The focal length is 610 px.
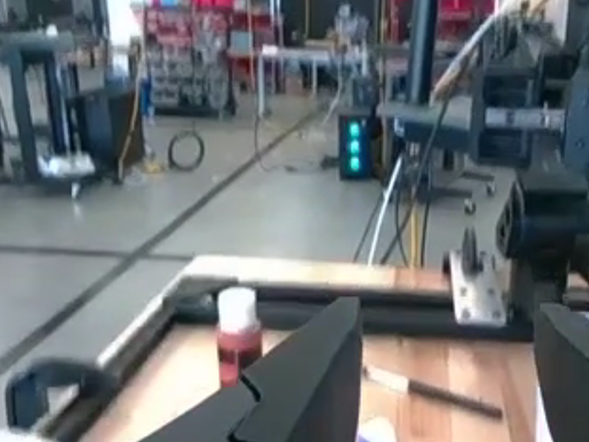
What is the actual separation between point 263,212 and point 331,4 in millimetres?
1706

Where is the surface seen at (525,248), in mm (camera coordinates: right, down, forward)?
(213, 25, 541)

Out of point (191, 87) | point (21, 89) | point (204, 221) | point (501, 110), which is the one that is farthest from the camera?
point (191, 87)

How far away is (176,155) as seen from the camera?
4.856 metres

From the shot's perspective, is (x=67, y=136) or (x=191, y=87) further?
(x=191, y=87)

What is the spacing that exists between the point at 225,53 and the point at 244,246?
204.2cm

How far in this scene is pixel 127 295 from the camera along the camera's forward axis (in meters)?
2.709

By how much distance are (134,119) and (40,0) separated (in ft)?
3.020

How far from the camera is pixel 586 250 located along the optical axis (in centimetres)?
54.1

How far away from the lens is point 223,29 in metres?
4.570

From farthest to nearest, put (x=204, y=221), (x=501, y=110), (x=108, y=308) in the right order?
(x=204, y=221)
(x=108, y=308)
(x=501, y=110)

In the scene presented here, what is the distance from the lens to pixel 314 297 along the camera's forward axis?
0.654m

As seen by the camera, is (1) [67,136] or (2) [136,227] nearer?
(2) [136,227]

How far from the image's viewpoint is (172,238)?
10.801 feet

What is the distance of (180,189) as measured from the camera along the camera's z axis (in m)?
4.170

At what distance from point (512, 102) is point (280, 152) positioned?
475.9 centimetres

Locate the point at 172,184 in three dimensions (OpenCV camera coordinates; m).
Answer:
(-0.803, -0.250, 4.321)

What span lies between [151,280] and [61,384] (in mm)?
2386

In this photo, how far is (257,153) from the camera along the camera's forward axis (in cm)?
494.1

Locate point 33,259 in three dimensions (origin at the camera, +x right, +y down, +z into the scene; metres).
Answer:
(-1.219, 0.182, 3.122)

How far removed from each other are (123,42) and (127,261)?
2.018 meters

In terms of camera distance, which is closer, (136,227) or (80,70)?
(136,227)

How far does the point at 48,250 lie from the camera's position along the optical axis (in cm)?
321.6
